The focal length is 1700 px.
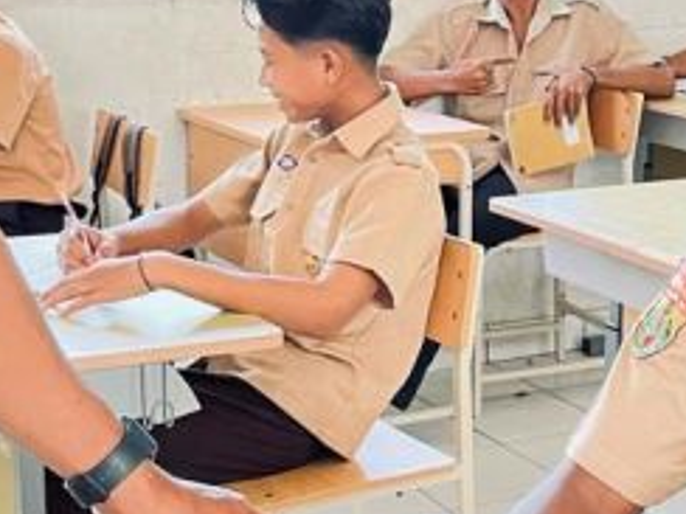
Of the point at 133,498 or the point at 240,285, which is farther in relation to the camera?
the point at 240,285

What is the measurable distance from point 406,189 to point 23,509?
0.69m

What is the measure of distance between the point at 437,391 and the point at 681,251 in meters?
1.56

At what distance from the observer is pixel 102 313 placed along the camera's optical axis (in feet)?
7.97

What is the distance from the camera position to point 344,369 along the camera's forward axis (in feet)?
8.06

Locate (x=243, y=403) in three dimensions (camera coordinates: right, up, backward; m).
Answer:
(-0.14, -0.21, -2.48)

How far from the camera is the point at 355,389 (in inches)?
96.9

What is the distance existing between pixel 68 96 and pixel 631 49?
1521mm

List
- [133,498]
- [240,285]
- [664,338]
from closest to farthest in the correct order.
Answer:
[133,498] → [664,338] → [240,285]

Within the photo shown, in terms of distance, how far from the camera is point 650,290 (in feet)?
9.66

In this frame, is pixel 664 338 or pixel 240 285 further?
pixel 240 285

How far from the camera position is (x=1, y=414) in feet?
3.92

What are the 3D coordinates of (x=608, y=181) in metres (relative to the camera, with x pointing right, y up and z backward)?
(0.75, 0.21, -4.78)

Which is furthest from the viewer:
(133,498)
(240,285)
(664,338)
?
(240,285)

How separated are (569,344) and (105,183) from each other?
1.49 m

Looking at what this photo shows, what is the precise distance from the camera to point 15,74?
3.69 m

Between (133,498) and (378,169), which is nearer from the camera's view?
(133,498)

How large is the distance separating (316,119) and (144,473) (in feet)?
4.70

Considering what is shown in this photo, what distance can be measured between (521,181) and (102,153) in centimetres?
111

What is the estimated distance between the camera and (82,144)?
4.33m

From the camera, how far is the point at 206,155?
14.3ft

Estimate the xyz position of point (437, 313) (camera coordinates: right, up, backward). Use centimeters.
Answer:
(14, -8, -254)

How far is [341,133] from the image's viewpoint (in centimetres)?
254
